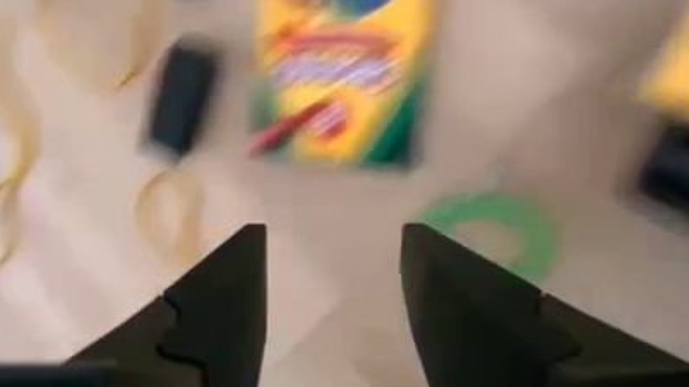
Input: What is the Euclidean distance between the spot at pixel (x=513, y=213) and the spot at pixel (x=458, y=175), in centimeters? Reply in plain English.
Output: Best guess: 2.7 centimetres.
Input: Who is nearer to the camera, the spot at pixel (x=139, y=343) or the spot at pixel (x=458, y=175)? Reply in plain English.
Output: The closer one is the spot at pixel (x=139, y=343).
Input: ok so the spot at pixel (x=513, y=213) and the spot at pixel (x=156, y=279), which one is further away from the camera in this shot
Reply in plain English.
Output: The spot at pixel (x=156, y=279) lies farther out.
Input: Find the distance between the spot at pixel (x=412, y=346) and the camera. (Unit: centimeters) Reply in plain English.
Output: 25.3 centimetres, roughly.
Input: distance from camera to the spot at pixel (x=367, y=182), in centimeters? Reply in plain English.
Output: 25.0 centimetres.
